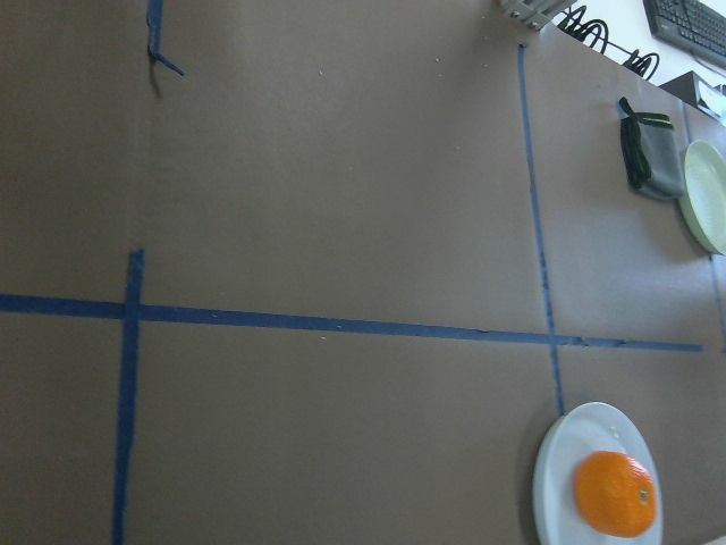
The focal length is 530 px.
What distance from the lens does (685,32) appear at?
45.21 inches

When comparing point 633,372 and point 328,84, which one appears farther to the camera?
point 633,372

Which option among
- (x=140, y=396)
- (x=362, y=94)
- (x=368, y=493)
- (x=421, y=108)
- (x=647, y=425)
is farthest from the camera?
(x=647, y=425)

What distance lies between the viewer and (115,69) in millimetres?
346

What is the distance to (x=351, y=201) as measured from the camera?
432mm

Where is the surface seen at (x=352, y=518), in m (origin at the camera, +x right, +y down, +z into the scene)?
(-0.008, 0.172, 0.375)

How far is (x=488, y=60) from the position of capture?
575 mm

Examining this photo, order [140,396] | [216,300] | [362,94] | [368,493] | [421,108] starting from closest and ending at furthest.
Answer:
1. [140,396]
2. [216,300]
3. [368,493]
4. [362,94]
5. [421,108]

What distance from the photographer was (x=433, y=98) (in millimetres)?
514

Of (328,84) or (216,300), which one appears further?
(328,84)

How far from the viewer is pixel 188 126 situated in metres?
0.367

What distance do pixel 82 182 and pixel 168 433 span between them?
0.161 metres

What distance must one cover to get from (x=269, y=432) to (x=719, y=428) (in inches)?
25.32

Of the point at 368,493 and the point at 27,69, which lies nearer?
the point at 27,69

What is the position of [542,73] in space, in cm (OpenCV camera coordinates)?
(21.4, -24.2, 63.0)

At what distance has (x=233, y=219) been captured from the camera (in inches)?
14.61

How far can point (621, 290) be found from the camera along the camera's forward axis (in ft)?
2.067

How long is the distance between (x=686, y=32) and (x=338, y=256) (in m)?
1.161

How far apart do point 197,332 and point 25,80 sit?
0.183 m

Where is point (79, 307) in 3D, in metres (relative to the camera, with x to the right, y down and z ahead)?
(-0.166, 0.018, 0.308)

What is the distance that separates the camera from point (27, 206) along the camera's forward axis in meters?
0.303

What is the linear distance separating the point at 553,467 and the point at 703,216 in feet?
1.709

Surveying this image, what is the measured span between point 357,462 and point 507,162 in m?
0.346
